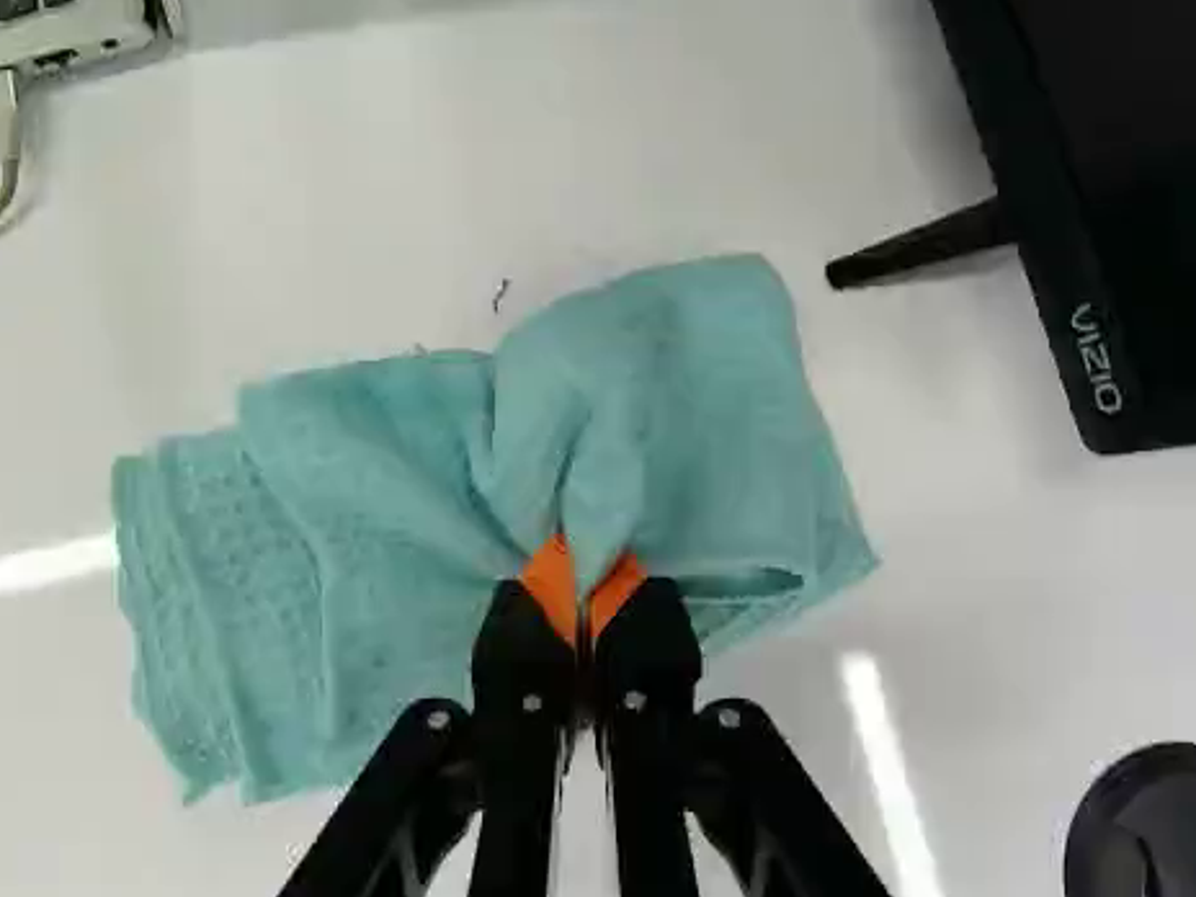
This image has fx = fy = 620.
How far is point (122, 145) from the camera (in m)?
0.232
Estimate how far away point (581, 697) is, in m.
0.135
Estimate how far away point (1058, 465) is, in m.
0.230
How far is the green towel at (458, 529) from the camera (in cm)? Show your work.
Physical size ~ 23.6 cm
Edge pixels: (134, 636), (818, 412)
Apparent size = sqrt((818 - 134)**2 + (636 - 412)**2) = 720 px
Distance = focal length * physical size / apparent size = 620 * 23.6 / 720 = 20.3 cm
